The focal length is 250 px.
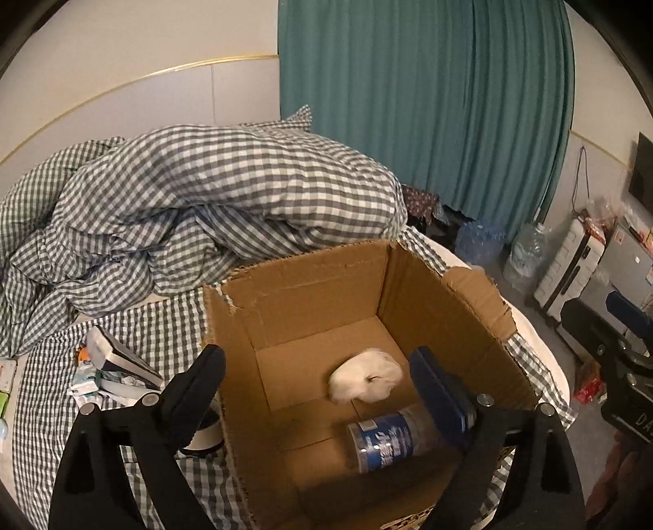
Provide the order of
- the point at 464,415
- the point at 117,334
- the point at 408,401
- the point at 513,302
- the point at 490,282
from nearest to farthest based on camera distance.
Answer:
the point at 464,415 → the point at 490,282 → the point at 408,401 → the point at 117,334 → the point at 513,302

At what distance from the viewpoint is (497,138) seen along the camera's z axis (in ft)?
4.603

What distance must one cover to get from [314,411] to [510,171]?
2130mm

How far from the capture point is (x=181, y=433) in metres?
0.068

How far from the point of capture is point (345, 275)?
13.36 inches

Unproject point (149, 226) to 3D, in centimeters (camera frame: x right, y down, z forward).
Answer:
(-31.2, -9.9, 38.7)

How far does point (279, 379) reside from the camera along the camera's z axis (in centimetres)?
33.1

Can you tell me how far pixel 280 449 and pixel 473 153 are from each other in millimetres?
2395

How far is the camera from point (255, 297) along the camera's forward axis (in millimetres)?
307

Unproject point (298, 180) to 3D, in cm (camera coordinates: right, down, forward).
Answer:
(-2.4, -12.8, 30.8)

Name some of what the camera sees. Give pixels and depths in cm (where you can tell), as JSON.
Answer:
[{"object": "white fluffy ball", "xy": [365, 381], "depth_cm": 29.4}, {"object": "brown cardboard box", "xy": [327, 285], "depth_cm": 33.9}, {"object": "duvet", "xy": [204, 192], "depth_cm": 31.7}, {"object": "clear jar", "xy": [388, 442]}]

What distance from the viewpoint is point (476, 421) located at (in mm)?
63

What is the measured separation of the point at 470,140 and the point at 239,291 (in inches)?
88.74

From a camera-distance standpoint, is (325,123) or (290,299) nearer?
(290,299)

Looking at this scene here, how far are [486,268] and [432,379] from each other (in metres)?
1.823

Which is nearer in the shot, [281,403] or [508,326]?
[508,326]

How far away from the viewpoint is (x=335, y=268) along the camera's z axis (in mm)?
326

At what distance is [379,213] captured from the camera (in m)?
0.348
